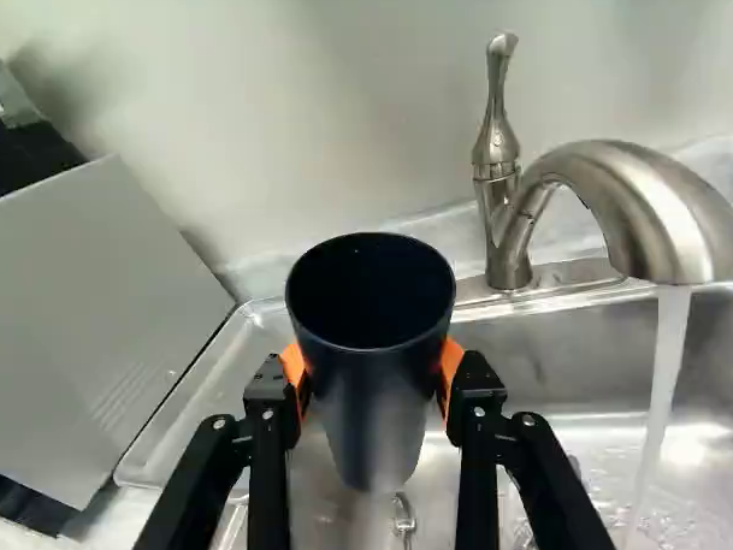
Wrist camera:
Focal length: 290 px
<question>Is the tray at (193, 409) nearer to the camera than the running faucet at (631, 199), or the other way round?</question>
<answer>running faucet</answer>
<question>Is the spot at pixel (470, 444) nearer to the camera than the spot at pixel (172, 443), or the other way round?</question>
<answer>spot at pixel (470, 444)</answer>
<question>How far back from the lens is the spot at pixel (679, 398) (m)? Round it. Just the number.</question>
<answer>0.34</answer>
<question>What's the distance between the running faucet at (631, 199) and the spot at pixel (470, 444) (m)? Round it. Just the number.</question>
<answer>0.14</answer>
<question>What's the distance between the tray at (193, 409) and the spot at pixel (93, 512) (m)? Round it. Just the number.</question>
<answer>0.15</answer>
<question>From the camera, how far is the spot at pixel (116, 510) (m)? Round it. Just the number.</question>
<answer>0.32</answer>
